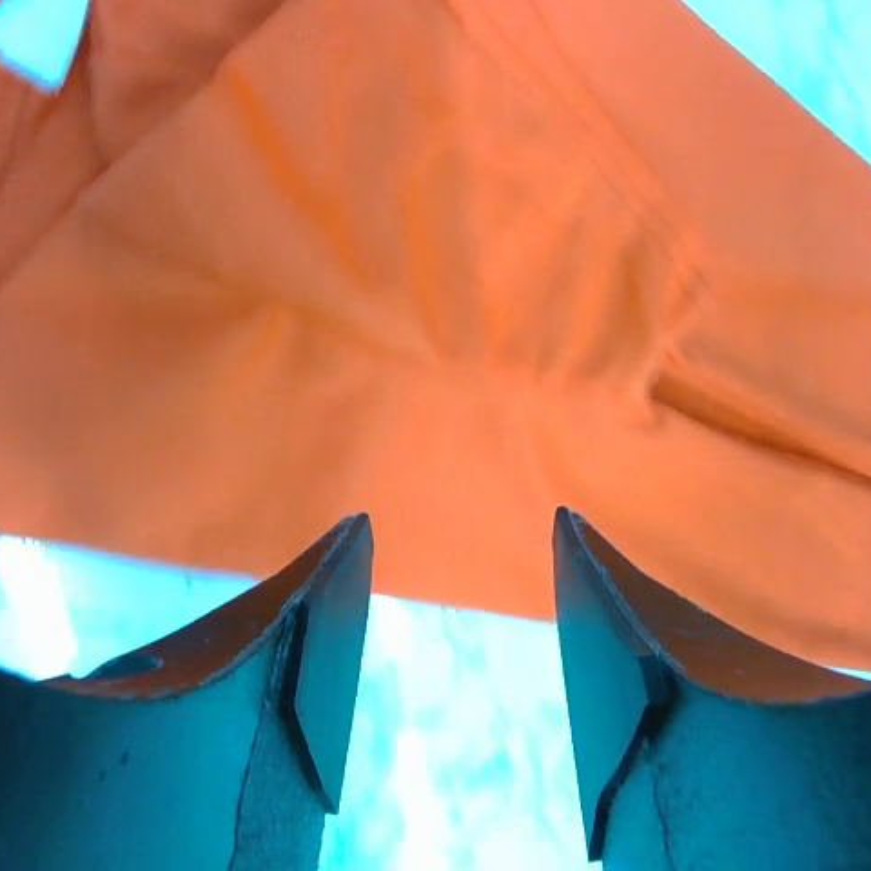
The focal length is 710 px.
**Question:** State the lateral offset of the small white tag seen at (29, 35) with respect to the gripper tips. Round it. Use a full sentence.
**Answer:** The horizontal offset in the image from the tool tip to the small white tag seen at (29, 35) is 10 centimetres left.

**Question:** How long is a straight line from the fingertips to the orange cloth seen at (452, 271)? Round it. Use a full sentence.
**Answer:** The orange cloth seen at (452, 271) is located 11 centimetres from the end effector's fingertips.

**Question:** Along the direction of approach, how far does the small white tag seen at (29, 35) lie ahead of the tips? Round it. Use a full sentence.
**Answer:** Along the tool axis, the small white tag seen at (29, 35) sits beyond the tool tip by 10 centimetres.

